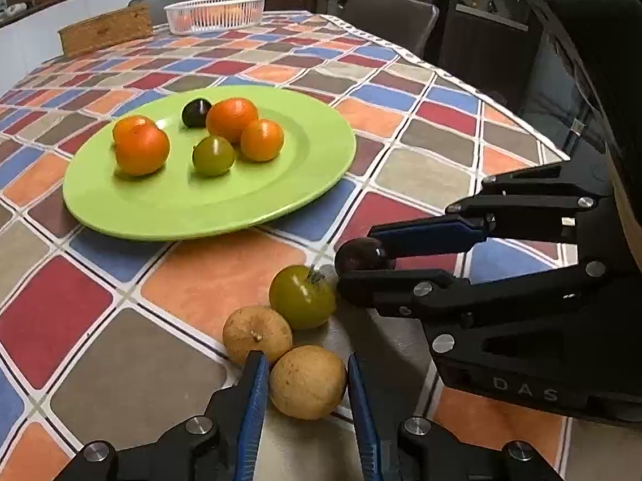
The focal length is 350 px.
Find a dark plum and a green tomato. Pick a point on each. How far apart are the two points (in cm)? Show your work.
Dark plum: pixel (360, 255), depth ~ 15.7 cm
Green tomato: pixel (302, 297), depth ~ 14.0 cm
Difference across the image ~ 3.2 cm
Depth difference = 15.7 - 14.0 = 1.7 cm
Straight-line distance = sqrt(difference across the image**2 + depth difference**2) = sqrt(3.2**2 + 1.7**2) = 3.6 cm
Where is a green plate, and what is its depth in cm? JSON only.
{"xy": [199, 206], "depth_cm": 19.9}
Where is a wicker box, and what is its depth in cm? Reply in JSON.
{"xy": [105, 31], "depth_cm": 61.2}
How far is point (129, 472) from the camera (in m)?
0.063
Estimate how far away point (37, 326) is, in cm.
14.5
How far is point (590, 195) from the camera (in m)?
0.104
